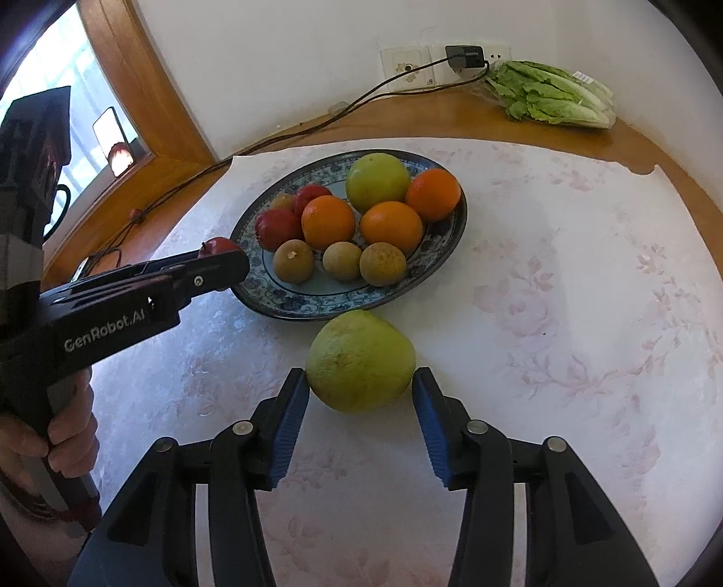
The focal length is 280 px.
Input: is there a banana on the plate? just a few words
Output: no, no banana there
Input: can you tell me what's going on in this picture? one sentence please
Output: a gripper is holding a yellow-green fruit above a table, with a plate of assorted fruit behind it, a leafy green vegetable near the wall and a hand holding another gripper on the left.
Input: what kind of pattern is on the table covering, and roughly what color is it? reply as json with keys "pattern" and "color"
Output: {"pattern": "floral", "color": "pale pink"}
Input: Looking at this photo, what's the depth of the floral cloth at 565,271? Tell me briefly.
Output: Somewhere near 0.138 m.
